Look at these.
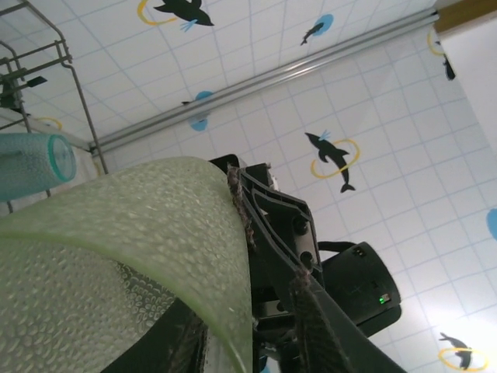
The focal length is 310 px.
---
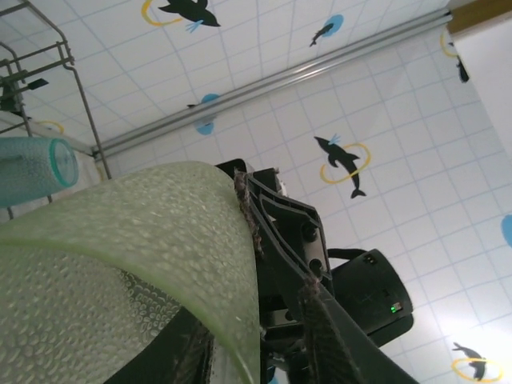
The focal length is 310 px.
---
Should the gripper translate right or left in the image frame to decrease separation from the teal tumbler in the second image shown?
left

